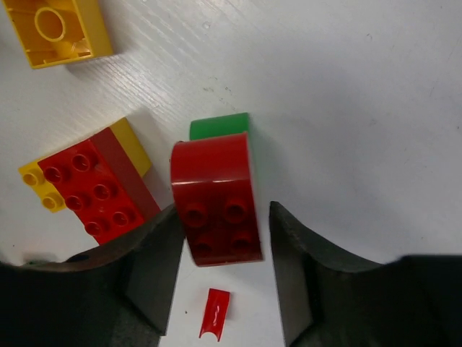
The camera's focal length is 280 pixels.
Turn this photo 90° to the right: does the red lego brick at <211, 178> end up below or above the yellow lego brick at <60, 32>?

below

After rotating the image 360 degrees, does the red lego brick at <211, 178> appear to the left of the yellow lego brick at <60, 32>?

no

